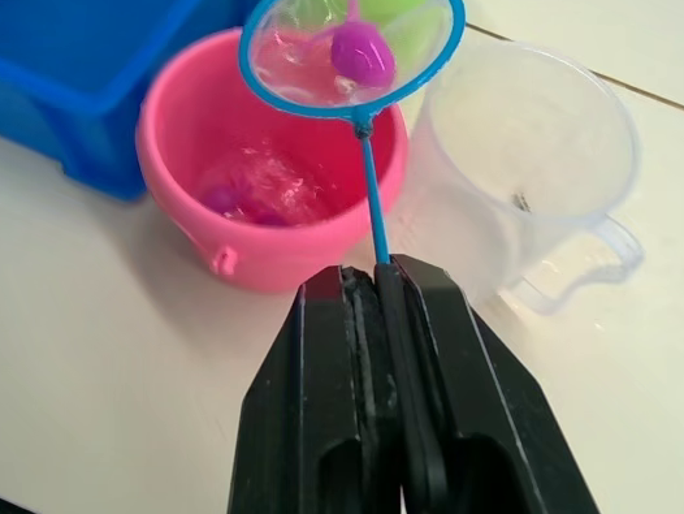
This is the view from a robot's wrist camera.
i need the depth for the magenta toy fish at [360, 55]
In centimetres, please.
Depth: 17.3 cm.
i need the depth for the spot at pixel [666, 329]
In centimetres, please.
Depth: 29.3 cm.
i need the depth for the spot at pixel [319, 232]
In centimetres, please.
Depth: 19.0 cm.
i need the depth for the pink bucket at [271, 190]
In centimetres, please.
Depth: 26.0 cm.
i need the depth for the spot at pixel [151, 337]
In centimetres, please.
Depth: 25.3 cm.
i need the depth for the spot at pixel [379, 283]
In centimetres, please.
Depth: 7.8 cm.
